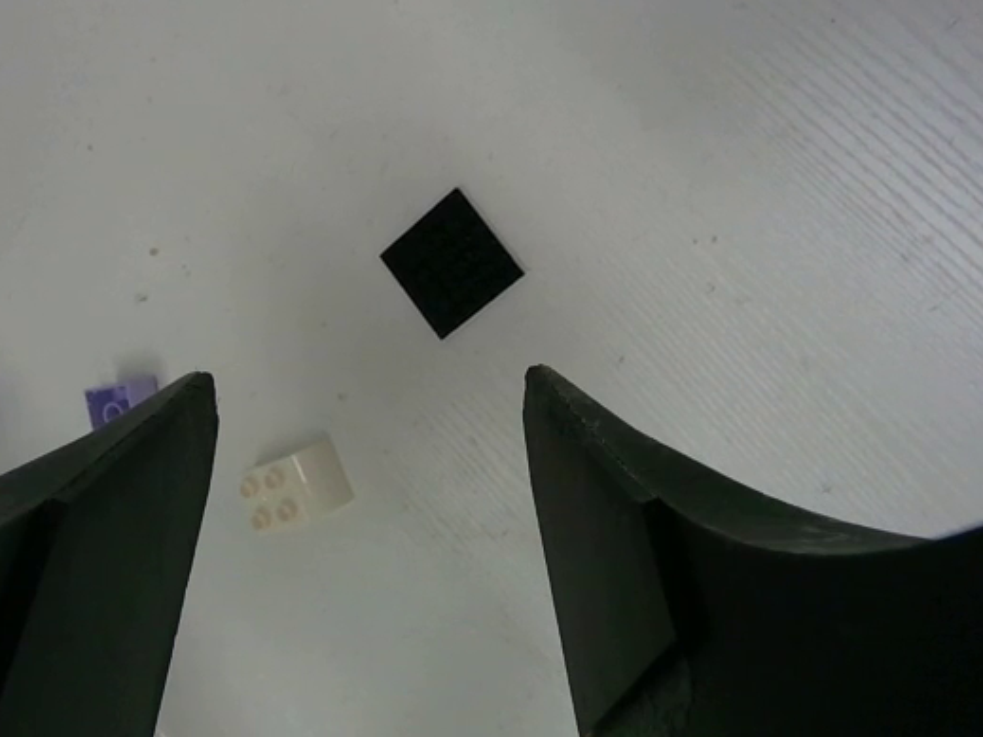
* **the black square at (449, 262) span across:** 0.047 m
